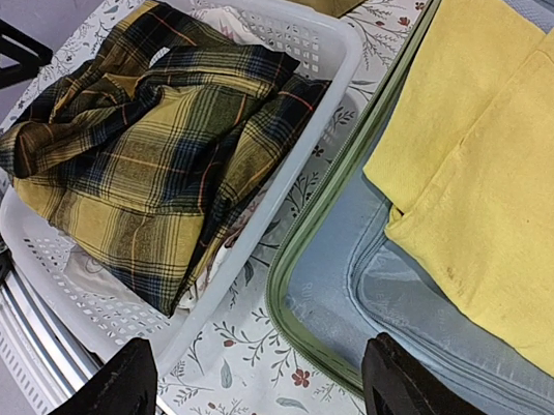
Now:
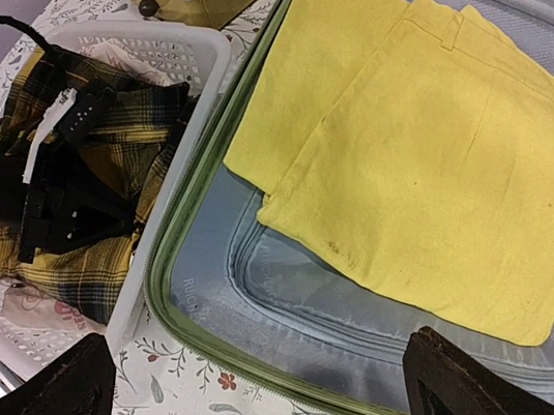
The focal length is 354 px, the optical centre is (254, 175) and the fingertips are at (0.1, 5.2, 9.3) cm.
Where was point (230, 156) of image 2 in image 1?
[371, 164]
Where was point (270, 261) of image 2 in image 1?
[384, 274]
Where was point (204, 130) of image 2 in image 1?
[336, 126]
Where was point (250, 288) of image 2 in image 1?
[362, 299]
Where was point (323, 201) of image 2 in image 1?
[451, 226]
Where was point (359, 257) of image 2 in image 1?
[468, 285]
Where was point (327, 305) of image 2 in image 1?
[430, 327]
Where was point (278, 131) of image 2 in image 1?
[419, 147]
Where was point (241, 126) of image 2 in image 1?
[386, 135]
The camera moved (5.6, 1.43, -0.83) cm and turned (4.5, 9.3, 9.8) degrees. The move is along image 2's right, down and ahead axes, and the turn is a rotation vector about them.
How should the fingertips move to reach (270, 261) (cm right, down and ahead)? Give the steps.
In image 1: (384, 274)
Lens distortion: too large to triangulate
Depth ≈ 25.4 cm
Right of the camera = (x - centre x) * depth / focal length = (270 - 254) * 25.4 / 354 = 1.1 cm
Down from the camera = (y - centre y) * depth / focal length = (261 - 175) * 25.4 / 354 = 6.2 cm
From the fingertips = (right, down, depth) - fingertips = (1.1, 6.2, 25.4) - (0.1, 5.2, 9.3) = (1.0, 1.0, 16.1) cm
Between the fingers? no
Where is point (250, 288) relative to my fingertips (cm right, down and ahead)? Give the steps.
In image 1: (362, 299)
Lens distortion: too large to triangulate
Depth ≈ 23.9 cm
Right of the camera ≈ -0.3 cm
Down from the camera ≈ 7.9 cm
From the fingertips = (right, down, depth) - fingertips = (-0.3, 7.9, 23.9) - (0.1, 5.2, 9.3) = (-0.4, 2.7, 14.6) cm
Between the fingers? no
